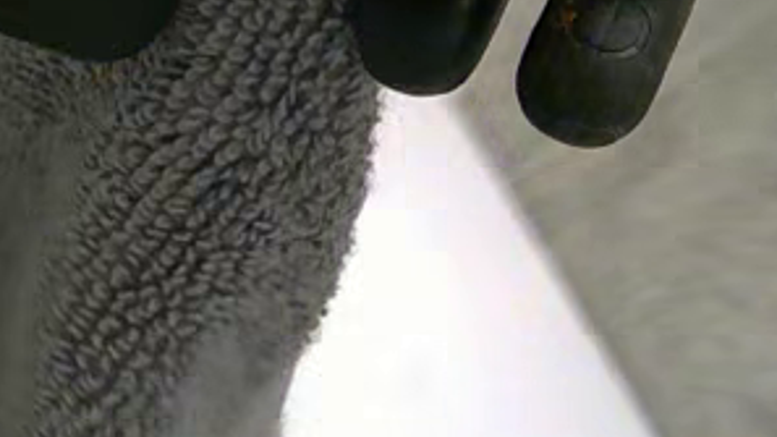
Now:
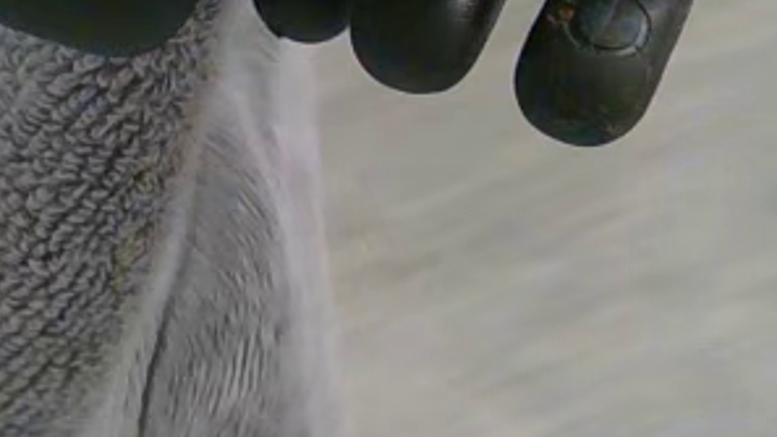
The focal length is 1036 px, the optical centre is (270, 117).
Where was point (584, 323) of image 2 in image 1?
out of view
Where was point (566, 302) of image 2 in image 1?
out of view
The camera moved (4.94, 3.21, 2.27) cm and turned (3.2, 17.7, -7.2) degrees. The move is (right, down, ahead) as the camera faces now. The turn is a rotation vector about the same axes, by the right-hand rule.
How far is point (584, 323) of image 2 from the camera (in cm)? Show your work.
Same point in image 1: out of view, so can't triangulate
Depth by eye ≈ 59.7 cm
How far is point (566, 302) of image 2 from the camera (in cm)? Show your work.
Same point in image 1: out of view, so can't triangulate
Depth by eye ≈ 60.2 cm
